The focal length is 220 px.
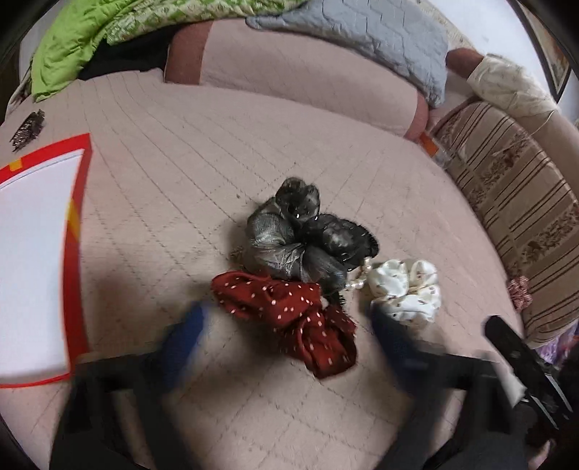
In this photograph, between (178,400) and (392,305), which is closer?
(178,400)

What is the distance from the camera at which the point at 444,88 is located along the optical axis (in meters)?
0.490

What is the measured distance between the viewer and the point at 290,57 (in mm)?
389

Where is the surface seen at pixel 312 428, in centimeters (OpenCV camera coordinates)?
(1.8, 13.6, 11.9)

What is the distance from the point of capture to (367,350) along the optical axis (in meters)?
0.171

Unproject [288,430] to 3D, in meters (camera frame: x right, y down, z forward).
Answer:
(0.000, 0.132, 0.114)

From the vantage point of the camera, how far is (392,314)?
17.0cm

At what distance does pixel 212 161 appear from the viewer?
0.240 meters

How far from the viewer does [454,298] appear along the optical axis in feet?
0.828

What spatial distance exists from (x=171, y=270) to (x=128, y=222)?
6.7 cm

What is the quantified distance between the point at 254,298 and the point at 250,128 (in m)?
0.294

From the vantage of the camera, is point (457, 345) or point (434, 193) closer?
point (457, 345)

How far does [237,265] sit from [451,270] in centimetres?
32.3

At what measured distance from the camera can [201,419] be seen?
0.334 feet

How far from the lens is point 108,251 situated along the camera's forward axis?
143 mm

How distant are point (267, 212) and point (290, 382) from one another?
0.411ft

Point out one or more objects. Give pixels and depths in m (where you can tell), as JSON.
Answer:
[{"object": "dark hair clip", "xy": [27, 130]}, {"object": "white cherry-print scrunchie", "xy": [406, 289], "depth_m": 0.187}, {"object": "red dotted scrunchie", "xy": [290, 319], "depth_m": 0.101}, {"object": "red-rimmed white box", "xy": [32, 253]}, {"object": "plaid scrunchie", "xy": [519, 290]}, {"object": "grey-black organza bow", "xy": [290, 234], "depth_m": 0.155}]

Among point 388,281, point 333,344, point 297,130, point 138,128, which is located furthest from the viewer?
point 297,130
